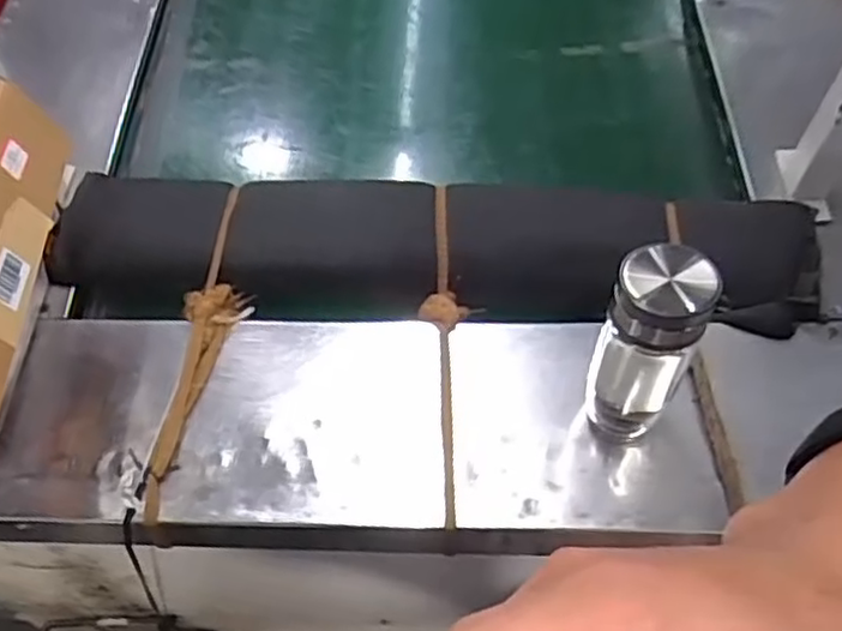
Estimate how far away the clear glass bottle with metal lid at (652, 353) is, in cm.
67.4
